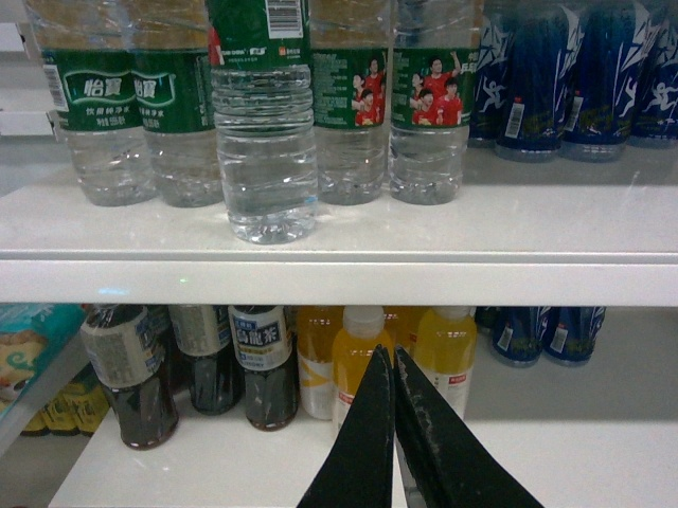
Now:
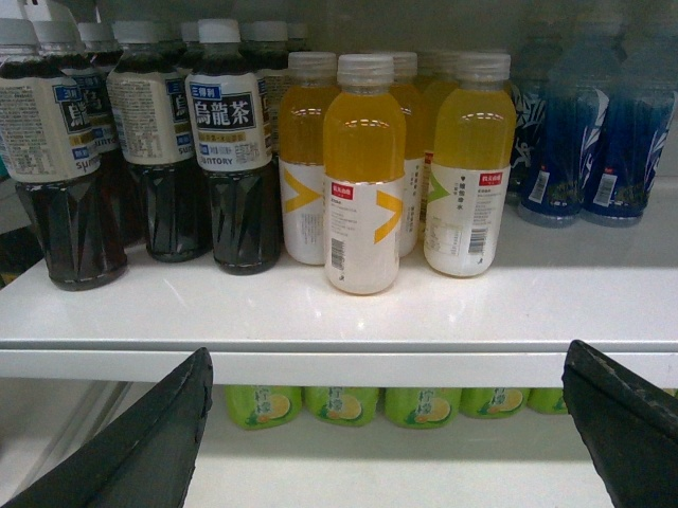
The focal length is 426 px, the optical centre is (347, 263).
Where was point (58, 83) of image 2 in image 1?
[138, 321]
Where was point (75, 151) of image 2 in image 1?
[147, 361]
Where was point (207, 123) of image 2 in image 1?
[245, 342]
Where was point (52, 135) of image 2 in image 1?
[133, 358]
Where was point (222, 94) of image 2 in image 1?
[258, 327]
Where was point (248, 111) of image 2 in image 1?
[275, 332]
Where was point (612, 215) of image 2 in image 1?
[565, 359]
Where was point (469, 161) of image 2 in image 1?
[441, 368]
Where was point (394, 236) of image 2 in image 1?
hidden
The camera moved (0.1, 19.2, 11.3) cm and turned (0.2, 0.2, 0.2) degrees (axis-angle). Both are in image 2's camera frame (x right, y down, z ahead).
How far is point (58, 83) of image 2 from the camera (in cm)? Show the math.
Same point in image 1: (138, 321)
Lens distortion: small
With the camera's turn undone = (138, 321) rotated by (-0.2, -0.2, -0.2) degrees = (136, 323)
Parallax in y = 323 − 83 = 240 px
Pixels from centre = 323 − 263 = 60 px
Depth = (focal length × move down − pixels from centre × move ahead) ÷ parallax = (426 × 19.2 − 60 × 11.3) ÷ 240 = (8179.2 − 678) ÷ 240 = 7501.2 ÷ 240 = 31.3 cm
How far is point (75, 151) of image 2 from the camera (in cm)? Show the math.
Same point in image 1: (147, 361)
Lens distortion: small
With the camera's turn undone = (147, 361) rotated by (-0.2, -0.2, -0.2) degrees = (145, 363)
Parallax in y = 363 − 151 = 212 px
Pixels from centre = 363 − 263 = 100 px
Depth = (focal length × move down − pixels from centre × move ahead) ÷ parallax = (426 × 19.2 − 100 × 11.3) ÷ 212 = (8179.2 − 1130) ÷ 212 = 7049.2 ÷ 212 = 33.3 cm
